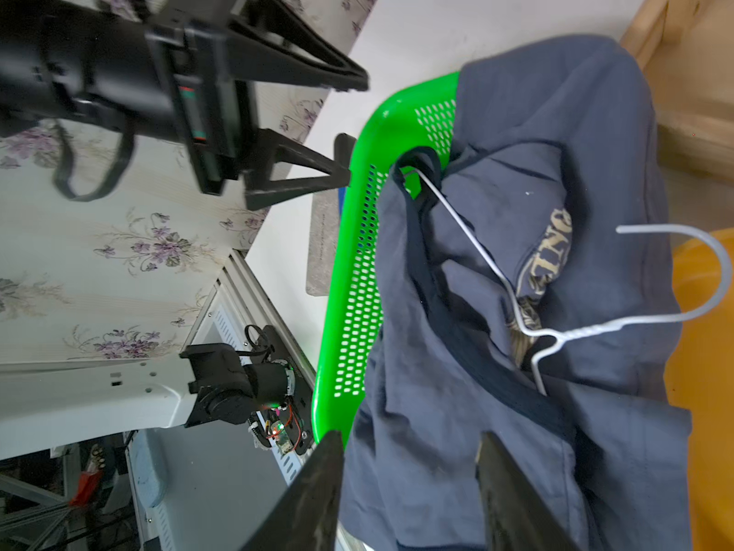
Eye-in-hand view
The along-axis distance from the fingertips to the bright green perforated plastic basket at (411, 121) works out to 0.318m.
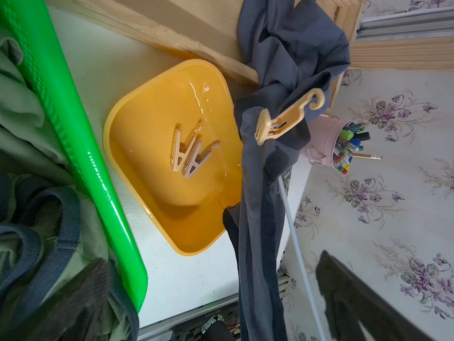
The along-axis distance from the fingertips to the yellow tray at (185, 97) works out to 0.250m.
